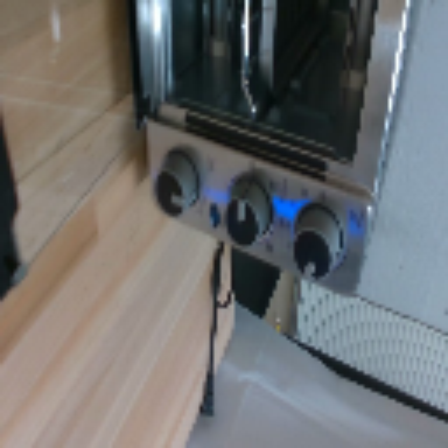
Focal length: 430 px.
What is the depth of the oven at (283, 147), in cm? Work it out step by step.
Physical span ~ 19.7 cm
Edge pixels: (148, 147), (386, 147)
Span in pixels = 386 - 148 = 238 px
Depth = focal length * physical span / span in pixels = 430 * 19.7 / 238 = 35.6 cm
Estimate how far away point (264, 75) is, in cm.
35.5
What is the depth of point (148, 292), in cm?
47.6
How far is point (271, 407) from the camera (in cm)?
76.2
